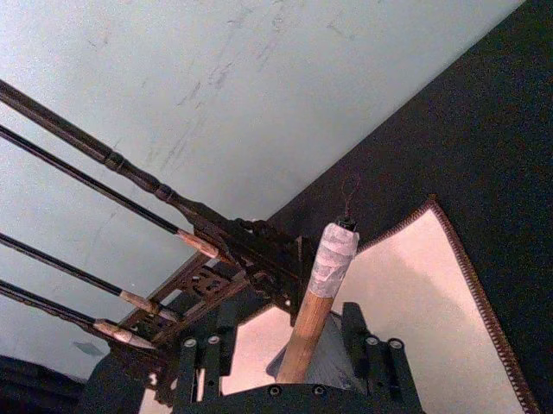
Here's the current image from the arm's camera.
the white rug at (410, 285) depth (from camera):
0.236 m
